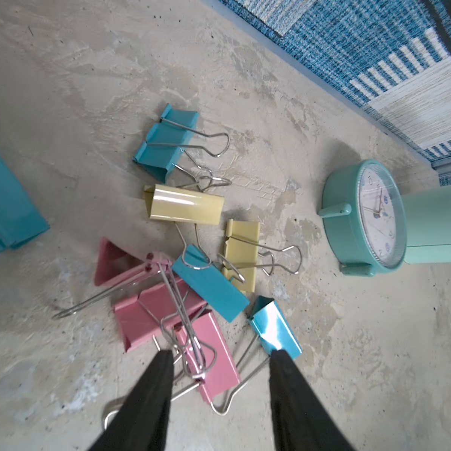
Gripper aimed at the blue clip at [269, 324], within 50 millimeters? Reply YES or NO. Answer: NO
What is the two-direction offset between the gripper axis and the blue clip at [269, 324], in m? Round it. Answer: 0.04 meters right / 0.07 meters down
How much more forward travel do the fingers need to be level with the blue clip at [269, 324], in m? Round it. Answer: 0.08 meters
